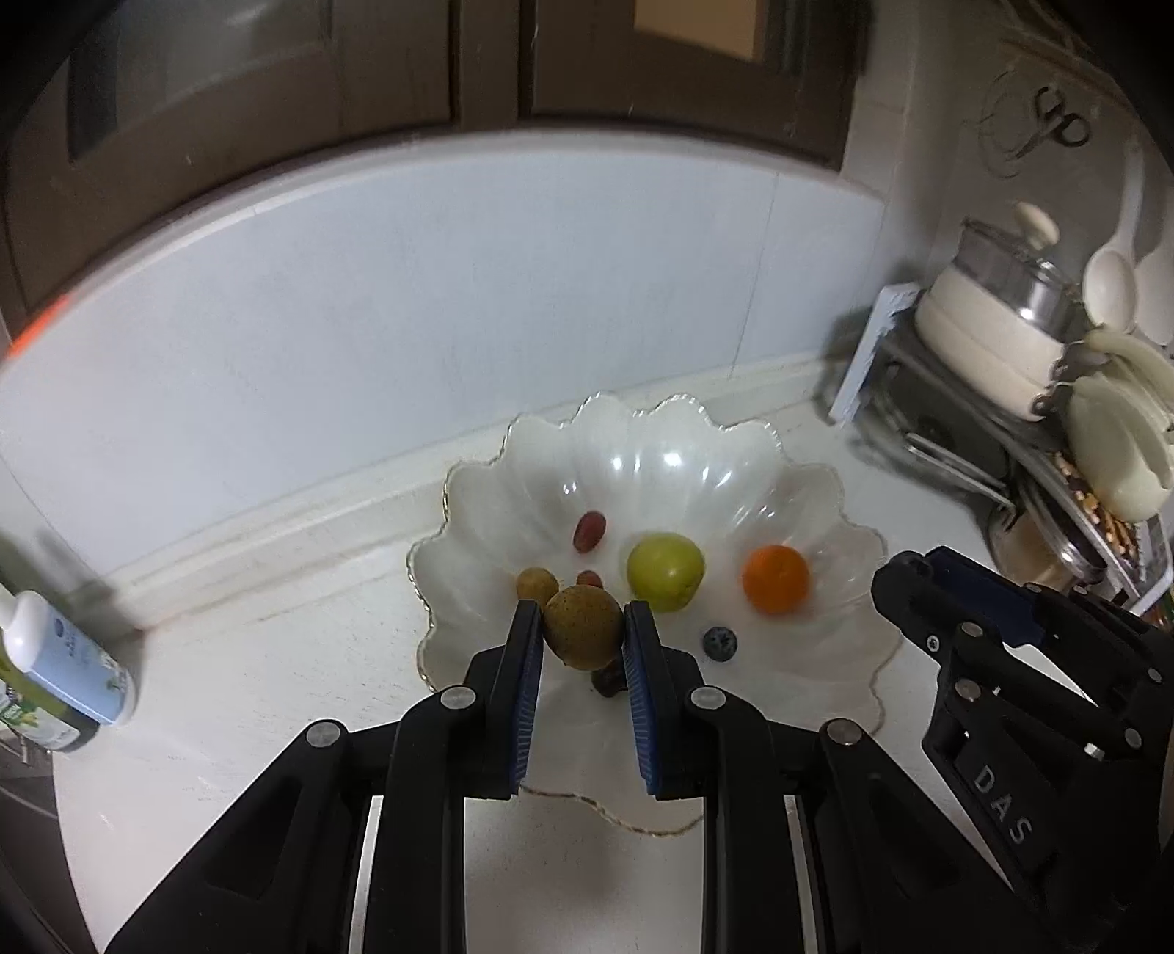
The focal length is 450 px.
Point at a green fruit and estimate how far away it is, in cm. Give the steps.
Position in the image: (666, 564)
Opposite edges: (635, 547), (695, 592)
Span in the image = √((695 − 635)² + (592 − 547)²) = 75 px
True span ≈ 4.5 cm
Distance from the camera = focal length × true span ÷ span in the image = 450 × 4.5 ÷ 75 = 27.0 cm
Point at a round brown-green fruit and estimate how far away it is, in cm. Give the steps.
Position in the image: (585, 621)
Opposite edges: (582, 585), (582, 669)
Span in the image = 669 − 585 = 84 px
True span ≈ 2.2 cm
Distance from the camera = focal length × true span ÷ span in the image = 450 × 2.2 ÷ 84 = 11.8 cm
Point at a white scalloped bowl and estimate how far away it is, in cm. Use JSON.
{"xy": [662, 468], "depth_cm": 32.7}
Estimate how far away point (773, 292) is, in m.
0.334
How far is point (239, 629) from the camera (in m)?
0.251
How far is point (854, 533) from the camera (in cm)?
25.7
